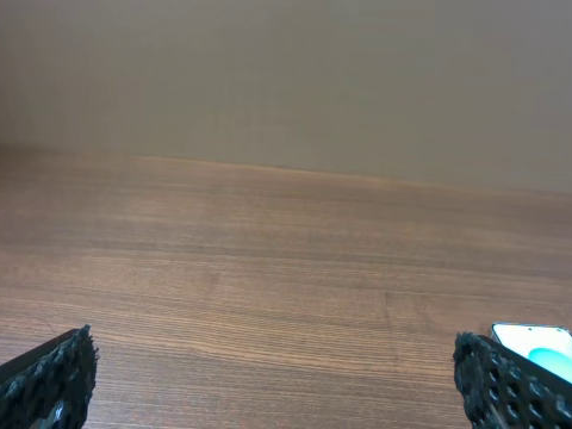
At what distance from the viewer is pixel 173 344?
1.015 feet

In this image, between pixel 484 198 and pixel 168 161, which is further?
pixel 168 161

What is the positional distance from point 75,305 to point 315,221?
284 mm

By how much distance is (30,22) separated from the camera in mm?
553

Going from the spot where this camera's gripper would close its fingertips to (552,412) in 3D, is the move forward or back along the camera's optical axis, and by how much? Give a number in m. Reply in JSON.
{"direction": "back", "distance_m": 0.030}

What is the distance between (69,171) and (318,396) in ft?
1.64

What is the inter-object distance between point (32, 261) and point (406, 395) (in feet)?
1.22

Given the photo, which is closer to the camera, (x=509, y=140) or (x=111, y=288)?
(x=111, y=288)

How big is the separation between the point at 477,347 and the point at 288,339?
9.77 inches

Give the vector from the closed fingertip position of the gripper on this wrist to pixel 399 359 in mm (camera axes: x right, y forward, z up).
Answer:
(94, 219, -84)

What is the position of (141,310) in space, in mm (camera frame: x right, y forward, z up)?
(-129, 341, -85)

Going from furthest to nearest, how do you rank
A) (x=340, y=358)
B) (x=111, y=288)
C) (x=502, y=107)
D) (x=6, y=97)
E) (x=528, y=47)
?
(x=6, y=97), (x=502, y=107), (x=528, y=47), (x=111, y=288), (x=340, y=358)

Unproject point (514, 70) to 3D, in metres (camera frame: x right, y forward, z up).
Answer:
(0.319, 0.538, 0.201)

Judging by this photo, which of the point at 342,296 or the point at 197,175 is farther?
the point at 197,175

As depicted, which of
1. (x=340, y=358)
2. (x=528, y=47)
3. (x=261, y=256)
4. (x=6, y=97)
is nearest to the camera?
(x=340, y=358)

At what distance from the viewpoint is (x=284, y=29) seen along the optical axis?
1.750 feet

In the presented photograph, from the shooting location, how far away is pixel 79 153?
0.64 m

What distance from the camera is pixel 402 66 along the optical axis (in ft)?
1.79

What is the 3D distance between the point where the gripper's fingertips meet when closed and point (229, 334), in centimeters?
24.2

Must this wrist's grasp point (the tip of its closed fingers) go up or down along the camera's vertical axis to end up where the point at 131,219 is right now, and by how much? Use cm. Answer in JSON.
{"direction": "up", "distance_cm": 2.7}

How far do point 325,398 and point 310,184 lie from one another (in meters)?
0.36

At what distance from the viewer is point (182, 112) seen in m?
0.60

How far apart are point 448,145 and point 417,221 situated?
0.16 metres

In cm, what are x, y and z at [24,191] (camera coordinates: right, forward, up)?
(-35.2, 51.4, 3.1)

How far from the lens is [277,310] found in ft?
1.16

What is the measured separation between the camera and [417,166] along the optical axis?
2.032ft

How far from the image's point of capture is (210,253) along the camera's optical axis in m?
0.42
